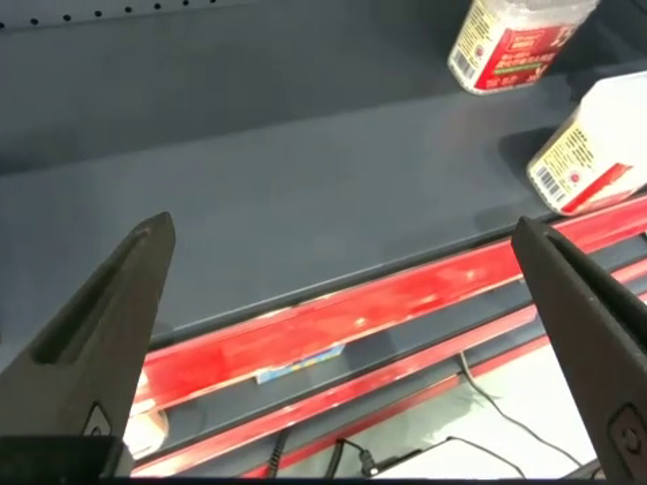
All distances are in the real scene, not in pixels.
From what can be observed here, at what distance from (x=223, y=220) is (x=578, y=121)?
259 millimetres

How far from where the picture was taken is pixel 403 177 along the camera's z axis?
0.34 meters

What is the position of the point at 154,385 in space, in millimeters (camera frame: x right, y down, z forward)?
(-100, 85, 257)

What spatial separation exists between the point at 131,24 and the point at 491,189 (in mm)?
332

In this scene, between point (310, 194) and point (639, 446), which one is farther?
point (310, 194)

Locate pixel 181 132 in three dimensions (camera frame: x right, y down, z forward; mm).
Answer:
(-108, -83, 331)

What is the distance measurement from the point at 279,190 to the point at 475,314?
21.68 inches

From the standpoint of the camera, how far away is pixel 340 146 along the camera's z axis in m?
0.35

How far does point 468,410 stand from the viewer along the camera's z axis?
3.420 ft

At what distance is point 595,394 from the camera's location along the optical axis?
0.09m

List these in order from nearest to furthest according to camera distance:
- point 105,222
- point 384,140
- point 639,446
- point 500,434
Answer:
1. point 639,446
2. point 105,222
3. point 384,140
4. point 500,434

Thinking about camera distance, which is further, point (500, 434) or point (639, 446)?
point (500, 434)

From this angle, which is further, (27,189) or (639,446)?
(27,189)

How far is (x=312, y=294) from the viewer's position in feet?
0.94

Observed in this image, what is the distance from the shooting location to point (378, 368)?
2.296 ft

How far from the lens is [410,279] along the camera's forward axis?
0.30m

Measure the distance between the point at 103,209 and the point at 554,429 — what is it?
3.760ft

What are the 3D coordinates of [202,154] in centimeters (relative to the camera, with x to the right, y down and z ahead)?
(-8.9, -6.5, 32.5)

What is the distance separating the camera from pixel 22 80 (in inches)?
13.02

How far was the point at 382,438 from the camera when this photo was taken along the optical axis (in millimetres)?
987

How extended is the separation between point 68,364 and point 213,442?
0.62m

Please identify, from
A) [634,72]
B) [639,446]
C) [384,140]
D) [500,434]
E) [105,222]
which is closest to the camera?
[639,446]

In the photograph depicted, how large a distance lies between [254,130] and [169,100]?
0.07 metres
